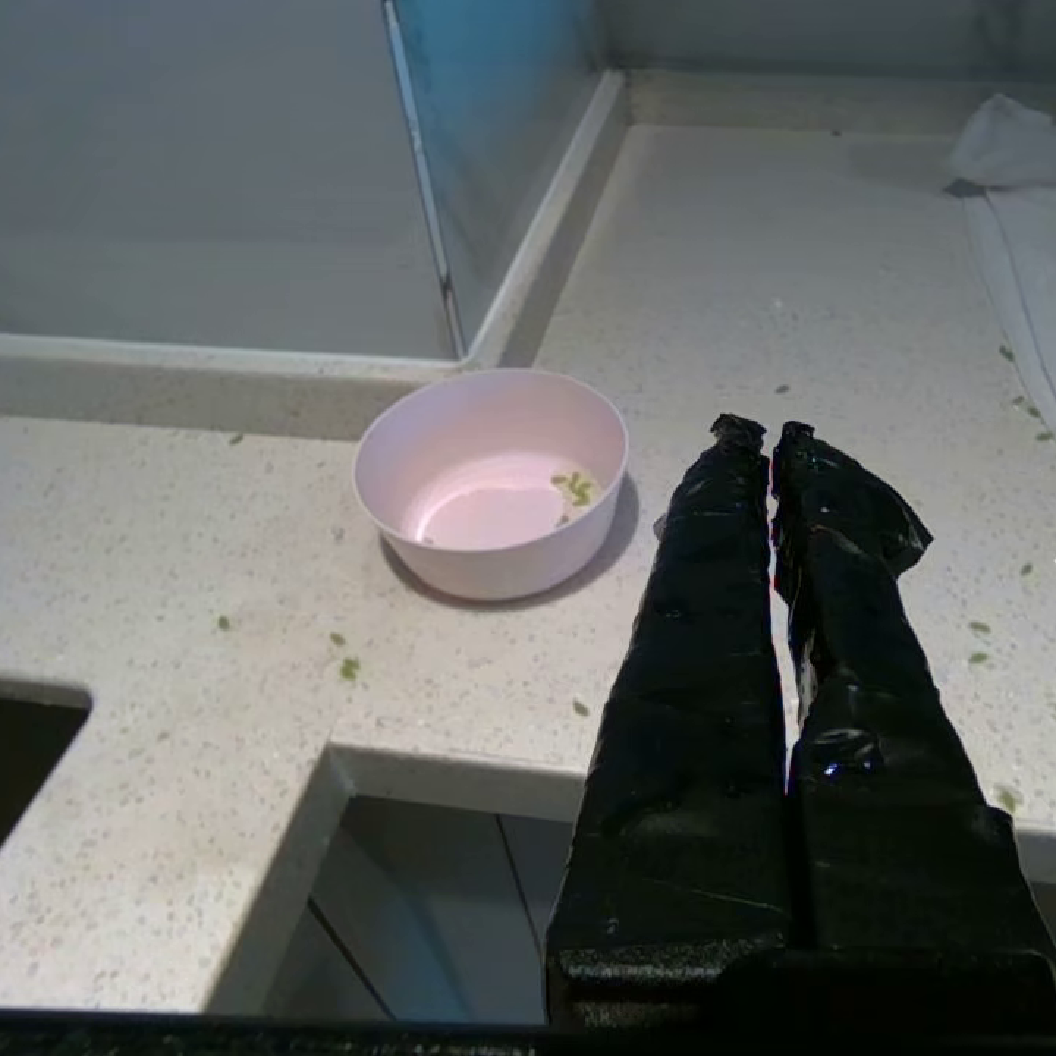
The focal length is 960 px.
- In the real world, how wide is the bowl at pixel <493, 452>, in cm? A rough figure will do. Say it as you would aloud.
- Twelve centimetres
